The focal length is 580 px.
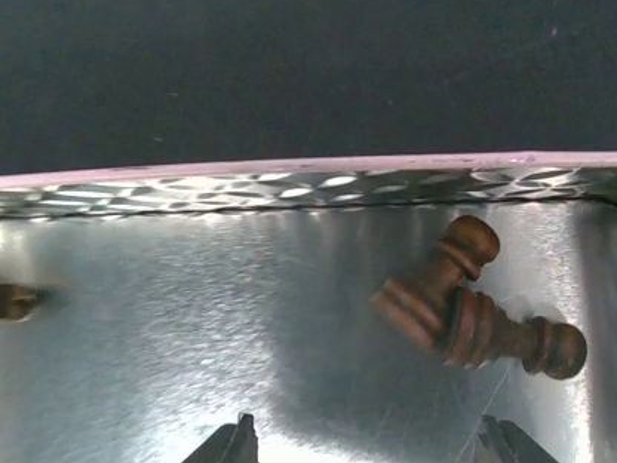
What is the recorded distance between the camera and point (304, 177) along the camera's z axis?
89 mm

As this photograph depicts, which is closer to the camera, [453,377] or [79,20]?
[453,377]

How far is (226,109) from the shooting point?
13.7cm

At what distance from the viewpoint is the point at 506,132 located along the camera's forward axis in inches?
4.99

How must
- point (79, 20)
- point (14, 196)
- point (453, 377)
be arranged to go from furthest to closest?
1. point (79, 20)
2. point (453, 377)
3. point (14, 196)

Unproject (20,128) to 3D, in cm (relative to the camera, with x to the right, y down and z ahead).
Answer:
(-6.8, -2.4, 14.4)

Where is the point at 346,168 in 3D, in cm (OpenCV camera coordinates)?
(0.6, -0.9, 8.3)

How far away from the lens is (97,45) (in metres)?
0.14

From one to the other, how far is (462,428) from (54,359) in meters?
0.09

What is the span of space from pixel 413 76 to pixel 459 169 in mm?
55

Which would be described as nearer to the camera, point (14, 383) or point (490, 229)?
point (490, 229)

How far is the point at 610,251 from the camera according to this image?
0.12 meters

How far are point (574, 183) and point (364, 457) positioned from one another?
0.234ft

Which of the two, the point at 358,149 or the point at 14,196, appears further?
the point at 358,149

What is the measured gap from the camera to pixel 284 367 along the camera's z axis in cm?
12.7

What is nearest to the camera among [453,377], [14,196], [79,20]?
[14,196]

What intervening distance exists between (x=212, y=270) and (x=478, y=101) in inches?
2.76

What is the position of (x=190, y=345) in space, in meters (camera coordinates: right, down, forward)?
(-0.026, 0.025, 0.131)

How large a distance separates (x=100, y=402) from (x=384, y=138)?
0.09 meters

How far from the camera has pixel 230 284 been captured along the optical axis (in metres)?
0.13

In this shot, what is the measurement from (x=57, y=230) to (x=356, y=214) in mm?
69

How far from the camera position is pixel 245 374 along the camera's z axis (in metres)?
0.13

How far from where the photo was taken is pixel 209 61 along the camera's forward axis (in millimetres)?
138
